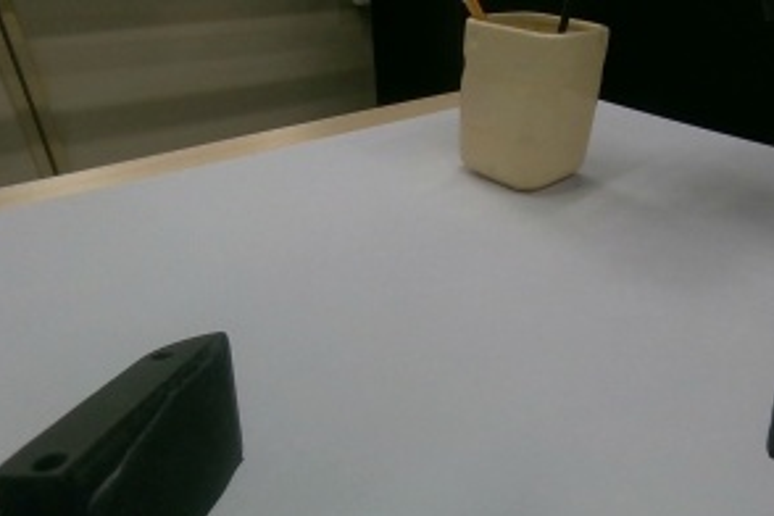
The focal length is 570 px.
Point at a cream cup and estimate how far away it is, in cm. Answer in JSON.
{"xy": [530, 101], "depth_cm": 38.6}
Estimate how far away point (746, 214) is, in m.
0.421
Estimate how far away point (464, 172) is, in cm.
45.7
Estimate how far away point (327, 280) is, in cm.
31.7
